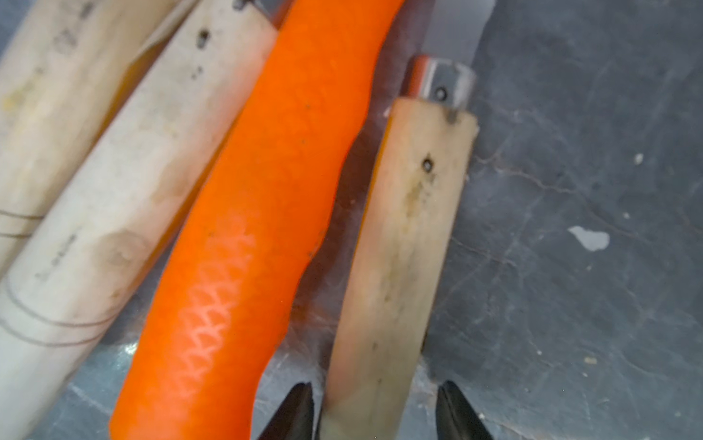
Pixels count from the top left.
Question: For point column 314, row 360 and point column 452, row 175, which is farther from the camera?
Answer: Point column 314, row 360.

Question: Is point column 330, row 326 farther from the camera than point column 421, row 332? (Y/N)
Answer: Y

Question: How far away from the viewer does point column 357, row 34 sit? Give it in cm.
Answer: 6.2 cm, roughly.

Question: Need depth of point column 101, row 251 from the camera. Give it in cm.
Answer: I'd estimate 7.5 cm.

